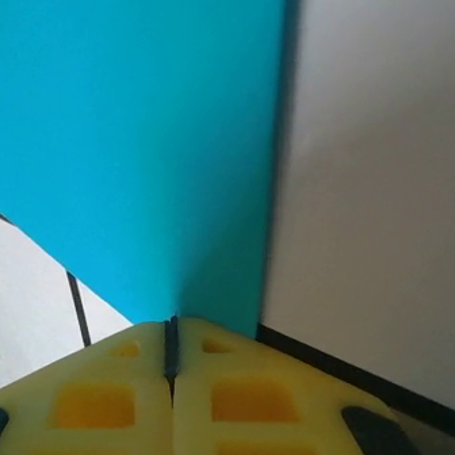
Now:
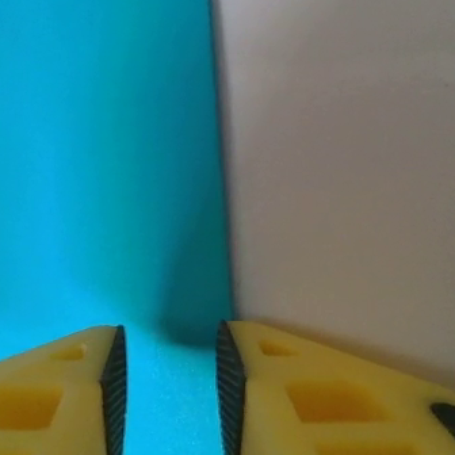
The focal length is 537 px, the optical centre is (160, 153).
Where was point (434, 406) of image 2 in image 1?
on the gripper
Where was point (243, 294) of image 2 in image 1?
moved
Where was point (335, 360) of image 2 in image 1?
on the gripper
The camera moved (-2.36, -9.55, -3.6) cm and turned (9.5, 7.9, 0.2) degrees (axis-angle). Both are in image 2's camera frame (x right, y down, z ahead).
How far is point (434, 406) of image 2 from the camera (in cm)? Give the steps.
Match in image 1: it moves with the camera, so can't triangulate
Depth by eye ≈ 6.3 cm
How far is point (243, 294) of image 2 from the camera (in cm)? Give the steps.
Match in image 1: it moved, so can't triangulate
Depth by eye ≈ 9.4 cm
